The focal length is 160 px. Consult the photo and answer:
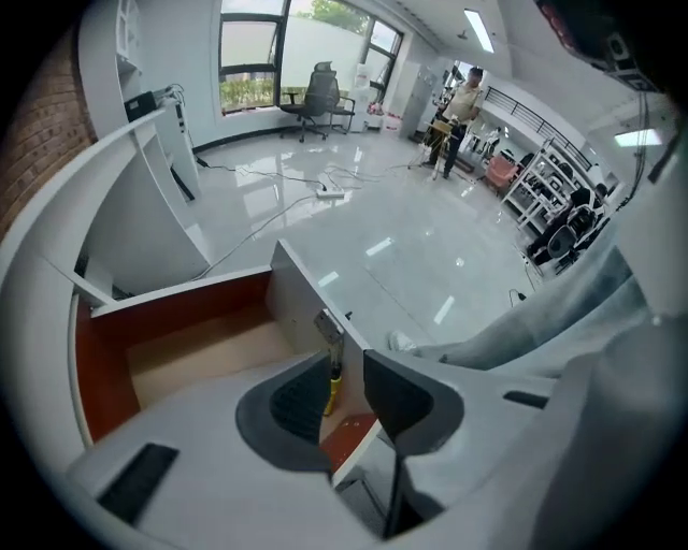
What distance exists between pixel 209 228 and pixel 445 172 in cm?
316.1

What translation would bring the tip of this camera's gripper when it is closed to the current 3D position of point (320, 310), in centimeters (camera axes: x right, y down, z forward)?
(-4.0, -0.3, 9.0)

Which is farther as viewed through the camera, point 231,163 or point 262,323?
point 231,163

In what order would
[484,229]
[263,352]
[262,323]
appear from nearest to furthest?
[263,352]
[262,323]
[484,229]

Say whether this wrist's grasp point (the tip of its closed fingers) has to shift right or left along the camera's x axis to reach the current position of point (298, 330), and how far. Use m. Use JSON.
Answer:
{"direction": "left", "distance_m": 0.083}

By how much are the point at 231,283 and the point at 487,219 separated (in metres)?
2.690

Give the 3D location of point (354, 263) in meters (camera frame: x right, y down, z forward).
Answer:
(0.048, -0.045, 0.906)

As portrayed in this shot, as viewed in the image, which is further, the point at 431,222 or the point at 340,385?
the point at 431,222

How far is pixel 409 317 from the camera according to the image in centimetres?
80.3

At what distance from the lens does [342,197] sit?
1226 millimetres

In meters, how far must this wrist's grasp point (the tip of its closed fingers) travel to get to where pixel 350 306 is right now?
0.673

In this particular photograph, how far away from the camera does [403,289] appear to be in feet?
2.909

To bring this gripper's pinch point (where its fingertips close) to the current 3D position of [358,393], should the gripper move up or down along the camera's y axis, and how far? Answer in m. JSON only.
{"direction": "down", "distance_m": 0.116}

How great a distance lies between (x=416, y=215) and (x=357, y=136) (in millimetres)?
2186

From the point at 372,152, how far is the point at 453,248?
1.833 metres

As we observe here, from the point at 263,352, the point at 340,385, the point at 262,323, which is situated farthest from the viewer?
the point at 262,323

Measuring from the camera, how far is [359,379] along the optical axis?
0.605 feet

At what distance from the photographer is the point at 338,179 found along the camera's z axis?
1.363m

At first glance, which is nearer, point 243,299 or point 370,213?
point 243,299

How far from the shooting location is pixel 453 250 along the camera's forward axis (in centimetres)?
117.7

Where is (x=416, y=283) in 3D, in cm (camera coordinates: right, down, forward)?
(42.9, 6.9, 92.9)

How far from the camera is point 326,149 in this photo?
1.747 meters

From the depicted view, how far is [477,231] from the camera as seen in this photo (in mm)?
1470

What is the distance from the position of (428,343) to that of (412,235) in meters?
0.765

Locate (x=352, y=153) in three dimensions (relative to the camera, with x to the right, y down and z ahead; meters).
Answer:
(0.083, -1.556, 1.831)

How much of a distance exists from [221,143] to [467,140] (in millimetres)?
8218

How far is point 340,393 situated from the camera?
214mm
